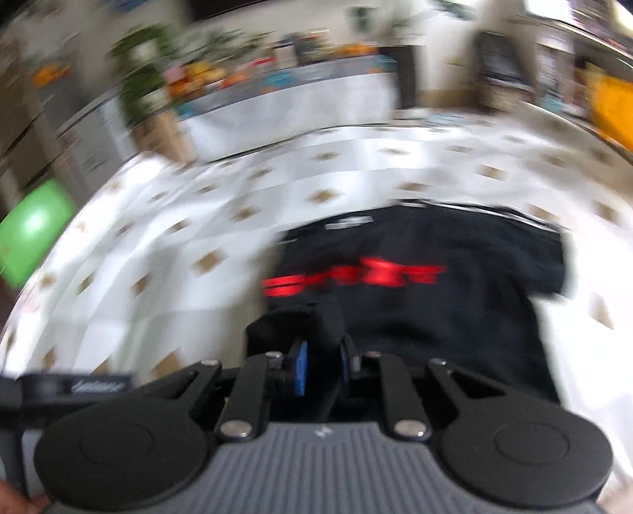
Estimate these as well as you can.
The distance from the camera to the spot at x=355, y=26 is 126.6 cm.
Checking the spot at x=270, y=248 against the spot at x=470, y=154, the farther from the camera turns out to be the spot at x=470, y=154.
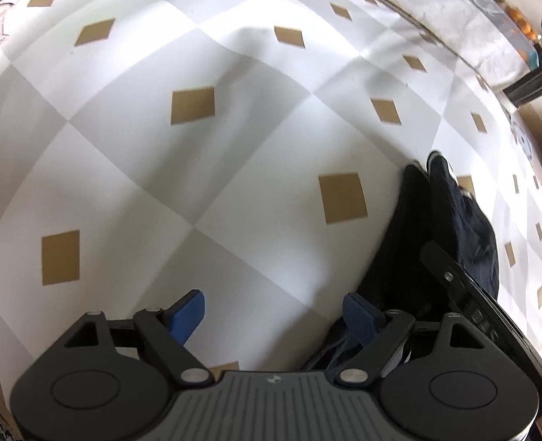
The distance from the camera to the spot at x=200, y=51 is 25.7 cm.
Checking the spot at x=237, y=199 against the spot at x=197, y=411, the farther from the camera turns out to be the spot at x=237, y=199.
